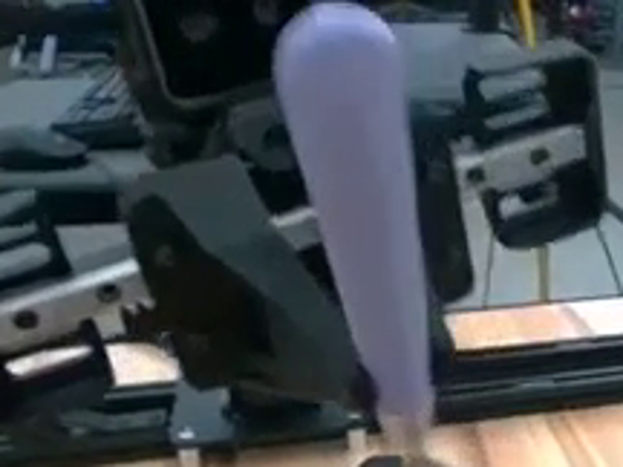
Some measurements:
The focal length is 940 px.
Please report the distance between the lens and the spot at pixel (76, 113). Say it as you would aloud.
forty-eight inches

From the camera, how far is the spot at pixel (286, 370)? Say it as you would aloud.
nine inches

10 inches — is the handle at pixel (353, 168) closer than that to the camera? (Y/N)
Y

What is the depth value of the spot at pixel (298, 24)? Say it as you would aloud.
six inches

